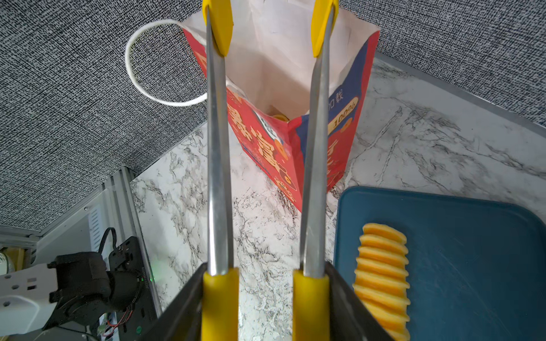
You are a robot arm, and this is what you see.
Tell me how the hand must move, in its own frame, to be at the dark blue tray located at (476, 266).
right 11.6 in, down 5.9 in and forward 4.7 in
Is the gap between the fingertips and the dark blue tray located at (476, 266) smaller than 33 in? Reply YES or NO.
YES
